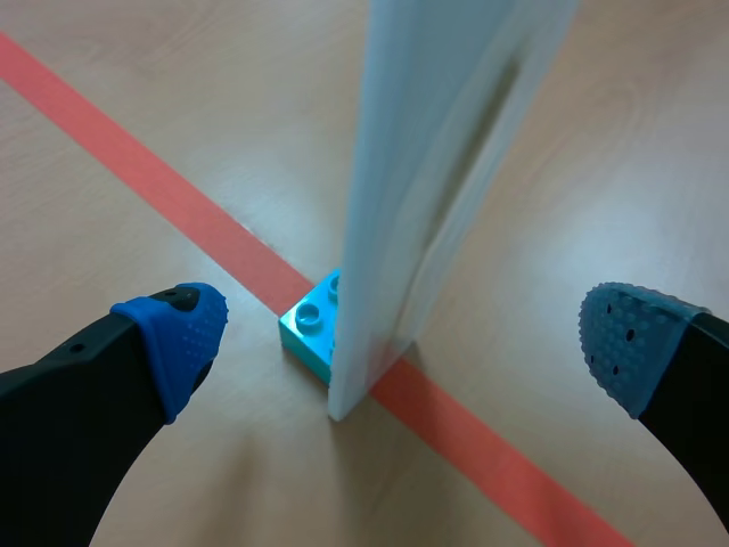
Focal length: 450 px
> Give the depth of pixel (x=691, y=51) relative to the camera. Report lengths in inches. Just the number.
11.1
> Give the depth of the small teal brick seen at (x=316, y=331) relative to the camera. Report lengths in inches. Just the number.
5.6
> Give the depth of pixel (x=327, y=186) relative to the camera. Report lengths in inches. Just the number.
7.7
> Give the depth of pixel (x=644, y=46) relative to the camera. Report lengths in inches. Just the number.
10.9
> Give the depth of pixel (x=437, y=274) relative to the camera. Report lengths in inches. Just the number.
7.2
